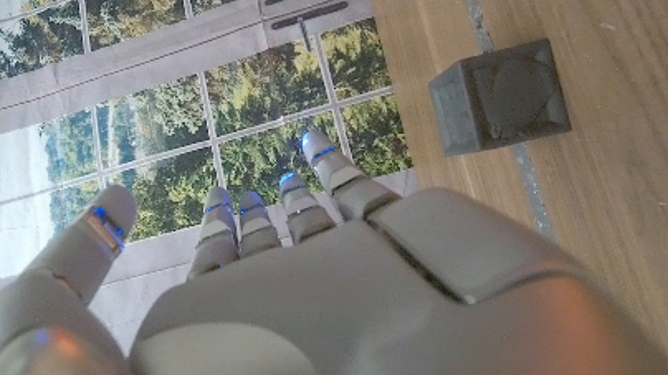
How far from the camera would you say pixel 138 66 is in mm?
583

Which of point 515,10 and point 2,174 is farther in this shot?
point 2,174

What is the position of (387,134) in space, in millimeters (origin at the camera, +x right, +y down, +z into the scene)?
(75, -76, 595)

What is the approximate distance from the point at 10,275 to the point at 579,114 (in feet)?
2.414

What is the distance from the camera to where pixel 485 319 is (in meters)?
0.062

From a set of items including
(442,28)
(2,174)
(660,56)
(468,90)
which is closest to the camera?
(660,56)

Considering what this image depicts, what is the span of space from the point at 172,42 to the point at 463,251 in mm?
650

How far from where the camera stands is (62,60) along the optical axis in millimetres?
576

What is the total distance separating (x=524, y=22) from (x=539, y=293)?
0.259m

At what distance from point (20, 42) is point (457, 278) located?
0.839 metres

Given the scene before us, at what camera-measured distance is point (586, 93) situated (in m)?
0.244

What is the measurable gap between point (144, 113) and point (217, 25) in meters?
0.189

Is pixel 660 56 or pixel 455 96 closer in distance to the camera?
pixel 660 56

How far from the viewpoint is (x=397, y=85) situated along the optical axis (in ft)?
1.874

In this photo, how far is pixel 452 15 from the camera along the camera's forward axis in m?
0.371

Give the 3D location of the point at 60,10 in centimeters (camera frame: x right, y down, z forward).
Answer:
(-51.8, -31.1, 59.2)

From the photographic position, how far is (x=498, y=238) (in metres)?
0.073

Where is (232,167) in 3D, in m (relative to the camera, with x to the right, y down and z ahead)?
(-0.163, -0.029, 0.569)

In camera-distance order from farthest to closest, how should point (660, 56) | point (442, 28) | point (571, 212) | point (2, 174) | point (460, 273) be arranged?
point (2, 174) → point (442, 28) → point (571, 212) → point (660, 56) → point (460, 273)

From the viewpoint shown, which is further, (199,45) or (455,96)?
(199,45)

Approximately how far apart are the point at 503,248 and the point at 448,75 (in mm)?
223

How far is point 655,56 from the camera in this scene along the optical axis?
0.663ft

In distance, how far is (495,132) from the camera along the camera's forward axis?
258mm
